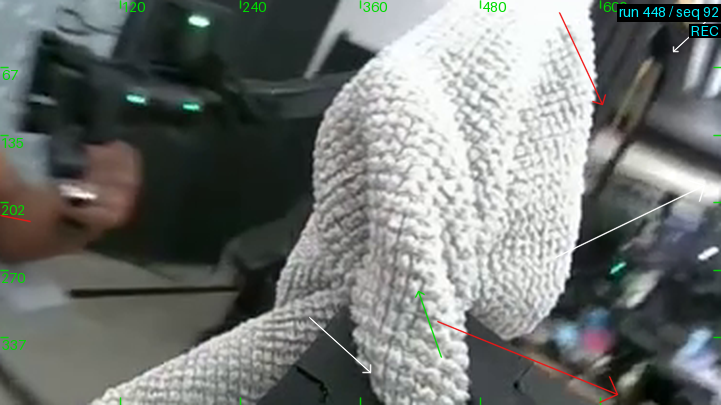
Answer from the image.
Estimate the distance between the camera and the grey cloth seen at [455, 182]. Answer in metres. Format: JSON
{"result_m": 0.1}

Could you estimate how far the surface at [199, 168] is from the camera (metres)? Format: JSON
{"result_m": 3.4}

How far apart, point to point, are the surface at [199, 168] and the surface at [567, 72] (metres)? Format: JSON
{"result_m": 3.4}

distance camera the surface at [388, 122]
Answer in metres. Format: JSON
{"result_m": 0.1}

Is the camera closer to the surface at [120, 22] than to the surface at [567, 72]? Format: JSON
{"result": false}

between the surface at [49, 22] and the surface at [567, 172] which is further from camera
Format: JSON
{"result": "surface at [49, 22]"}

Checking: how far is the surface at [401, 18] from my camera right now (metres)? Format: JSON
{"result_m": 3.6}

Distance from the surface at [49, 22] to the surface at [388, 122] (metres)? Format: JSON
{"result_m": 2.6}

